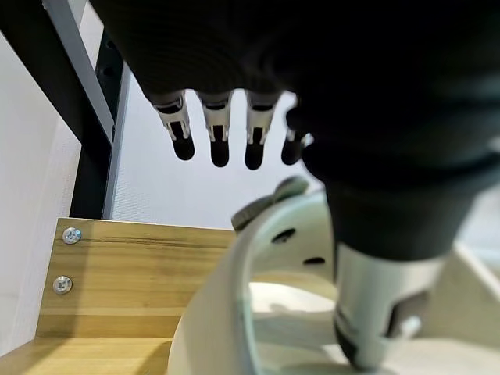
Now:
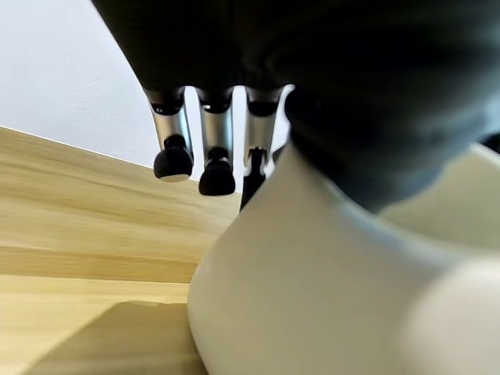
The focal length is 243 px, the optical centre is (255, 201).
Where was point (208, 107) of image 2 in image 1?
on the gripper
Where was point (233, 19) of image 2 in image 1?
on the gripper
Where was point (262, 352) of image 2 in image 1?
out of view
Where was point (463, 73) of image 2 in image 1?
on the gripper
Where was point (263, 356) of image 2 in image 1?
out of view
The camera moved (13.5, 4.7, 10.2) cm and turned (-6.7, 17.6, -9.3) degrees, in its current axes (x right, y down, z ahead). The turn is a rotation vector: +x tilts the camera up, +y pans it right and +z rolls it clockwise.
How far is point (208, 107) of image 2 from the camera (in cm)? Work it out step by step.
In image 1: it moves with the camera, so can't triangulate
Depth by eye ≈ 10.8 cm
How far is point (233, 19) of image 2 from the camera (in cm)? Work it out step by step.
In image 1: it moves with the camera, so can't triangulate
Depth by eye ≈ 4.5 cm
